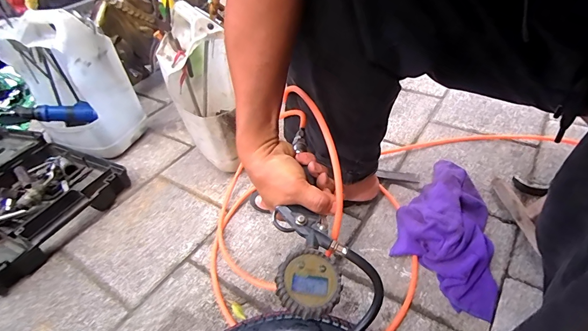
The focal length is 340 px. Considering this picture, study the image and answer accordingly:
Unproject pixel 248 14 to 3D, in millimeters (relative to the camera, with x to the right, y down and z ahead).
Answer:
(-48, -160, 365)

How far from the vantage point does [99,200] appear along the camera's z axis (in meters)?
0.745

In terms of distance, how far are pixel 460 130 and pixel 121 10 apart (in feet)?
3.363

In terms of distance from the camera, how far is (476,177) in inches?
28.31

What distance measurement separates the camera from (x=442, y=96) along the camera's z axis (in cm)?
96.2

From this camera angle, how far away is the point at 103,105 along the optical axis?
0.849 metres

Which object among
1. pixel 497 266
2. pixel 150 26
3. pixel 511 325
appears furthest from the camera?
pixel 150 26

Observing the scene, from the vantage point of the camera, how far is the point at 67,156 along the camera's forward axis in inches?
33.99

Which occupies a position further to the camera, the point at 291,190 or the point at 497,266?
the point at 497,266

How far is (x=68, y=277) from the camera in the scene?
635mm

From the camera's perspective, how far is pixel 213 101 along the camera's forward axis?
913mm

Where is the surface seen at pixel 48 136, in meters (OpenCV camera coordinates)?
(-0.636, -0.073, 0.890)

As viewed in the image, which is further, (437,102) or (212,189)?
(437,102)

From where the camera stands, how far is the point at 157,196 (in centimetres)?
78.2

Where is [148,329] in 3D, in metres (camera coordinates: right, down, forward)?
(-0.235, 0.264, 0.544)

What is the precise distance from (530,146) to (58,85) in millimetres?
1196

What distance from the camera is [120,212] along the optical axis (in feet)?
2.463

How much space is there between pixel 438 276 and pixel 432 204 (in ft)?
0.463

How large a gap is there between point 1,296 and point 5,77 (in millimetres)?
896

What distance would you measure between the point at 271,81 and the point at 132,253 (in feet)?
1.545

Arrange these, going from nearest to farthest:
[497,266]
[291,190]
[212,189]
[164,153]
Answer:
[291,190]
[497,266]
[212,189]
[164,153]

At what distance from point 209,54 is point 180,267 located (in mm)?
492

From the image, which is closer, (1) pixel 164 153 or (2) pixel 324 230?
(2) pixel 324 230
